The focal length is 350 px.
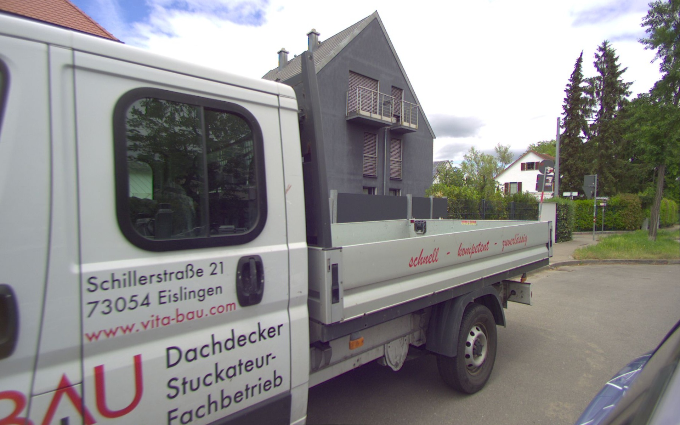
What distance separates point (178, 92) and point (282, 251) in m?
2.76

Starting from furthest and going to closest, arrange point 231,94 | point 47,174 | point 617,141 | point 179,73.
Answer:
1. point 617,141
2. point 231,94
3. point 179,73
4. point 47,174

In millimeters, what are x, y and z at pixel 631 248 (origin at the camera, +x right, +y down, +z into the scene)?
(9688, 1246, 11508)

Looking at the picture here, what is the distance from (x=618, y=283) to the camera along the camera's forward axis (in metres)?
7.45

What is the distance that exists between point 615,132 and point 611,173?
11.4ft

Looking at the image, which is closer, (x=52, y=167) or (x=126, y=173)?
(x=52, y=167)

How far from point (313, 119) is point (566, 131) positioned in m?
34.8

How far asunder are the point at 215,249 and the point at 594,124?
35.6 meters

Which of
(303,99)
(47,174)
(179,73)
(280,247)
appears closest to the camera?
(47,174)

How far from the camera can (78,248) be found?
2.73 m

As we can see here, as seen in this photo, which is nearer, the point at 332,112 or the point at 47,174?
the point at 47,174

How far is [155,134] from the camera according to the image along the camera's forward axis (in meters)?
1.38

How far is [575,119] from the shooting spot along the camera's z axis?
29643 mm

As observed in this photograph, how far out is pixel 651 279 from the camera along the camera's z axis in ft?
26.0

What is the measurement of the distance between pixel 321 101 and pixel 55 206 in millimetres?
1341

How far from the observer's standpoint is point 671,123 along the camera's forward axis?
12775 millimetres

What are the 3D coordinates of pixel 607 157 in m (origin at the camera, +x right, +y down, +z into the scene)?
(22.78, -4.11, 29.44)

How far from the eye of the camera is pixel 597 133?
98.2 ft

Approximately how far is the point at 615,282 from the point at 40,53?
974 cm

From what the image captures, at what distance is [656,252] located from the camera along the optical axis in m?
11.3

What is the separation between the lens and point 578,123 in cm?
2958

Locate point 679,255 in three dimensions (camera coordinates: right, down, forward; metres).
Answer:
(10.83, 1.43, 11.08)

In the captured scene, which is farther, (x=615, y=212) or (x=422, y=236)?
(x=615, y=212)
